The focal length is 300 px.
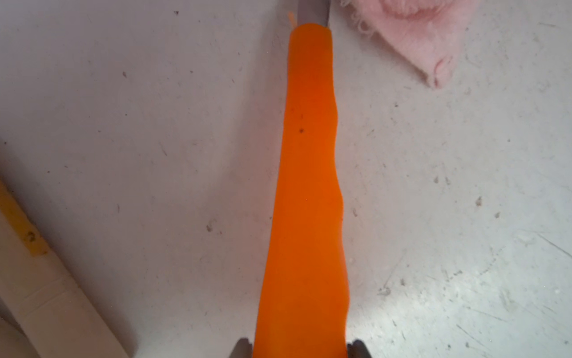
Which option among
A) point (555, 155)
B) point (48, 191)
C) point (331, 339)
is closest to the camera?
point (331, 339)

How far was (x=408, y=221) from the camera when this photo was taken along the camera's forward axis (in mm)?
128

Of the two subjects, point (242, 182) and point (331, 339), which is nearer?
point (331, 339)

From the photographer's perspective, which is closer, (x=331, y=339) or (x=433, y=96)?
(x=331, y=339)

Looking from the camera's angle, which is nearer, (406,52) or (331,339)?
(331,339)

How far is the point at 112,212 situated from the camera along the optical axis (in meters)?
0.14

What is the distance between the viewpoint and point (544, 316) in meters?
0.12

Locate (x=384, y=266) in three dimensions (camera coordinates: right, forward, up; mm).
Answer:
(44, 130, -37)

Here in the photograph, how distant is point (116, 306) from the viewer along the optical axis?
0.470 feet

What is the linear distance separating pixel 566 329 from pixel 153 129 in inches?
7.88

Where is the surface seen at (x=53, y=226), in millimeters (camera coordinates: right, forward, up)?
(-111, 146, -21)

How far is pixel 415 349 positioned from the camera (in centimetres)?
13.0

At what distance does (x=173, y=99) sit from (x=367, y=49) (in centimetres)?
8.9

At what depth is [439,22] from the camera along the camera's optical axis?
12.5 centimetres

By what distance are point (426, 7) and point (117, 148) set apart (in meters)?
0.15

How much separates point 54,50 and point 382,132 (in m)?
0.15

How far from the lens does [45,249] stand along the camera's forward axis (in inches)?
5.32

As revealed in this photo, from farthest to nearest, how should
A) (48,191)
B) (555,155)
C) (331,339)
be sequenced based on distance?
(48,191) > (555,155) > (331,339)

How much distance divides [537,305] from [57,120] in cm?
23.0

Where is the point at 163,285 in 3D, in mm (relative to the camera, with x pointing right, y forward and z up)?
(-57, 141, -47)

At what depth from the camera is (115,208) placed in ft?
0.47

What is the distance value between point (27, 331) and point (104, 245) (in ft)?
0.13

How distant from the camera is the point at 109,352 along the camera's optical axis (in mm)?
130
